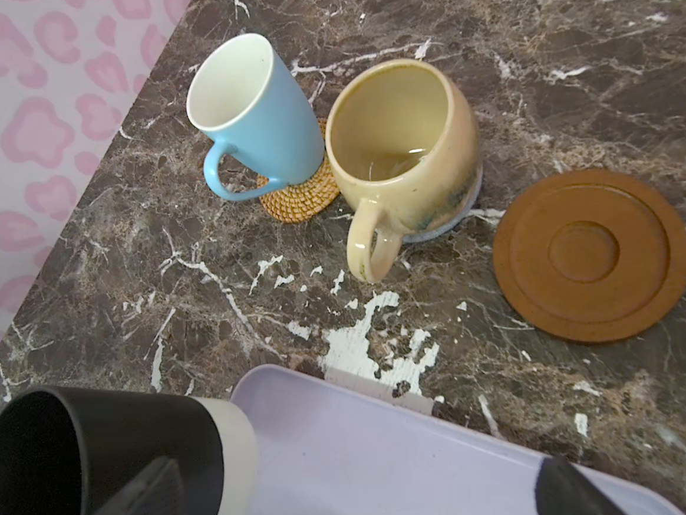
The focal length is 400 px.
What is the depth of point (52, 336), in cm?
47.6
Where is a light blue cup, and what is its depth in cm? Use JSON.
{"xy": [238, 126], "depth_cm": 29.3}
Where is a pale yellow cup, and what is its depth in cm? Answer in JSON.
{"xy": [403, 143], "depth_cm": 31.4}
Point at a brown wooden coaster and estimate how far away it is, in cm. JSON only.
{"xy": [591, 256], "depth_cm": 25.5}
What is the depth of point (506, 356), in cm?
26.3
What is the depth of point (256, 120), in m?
0.29
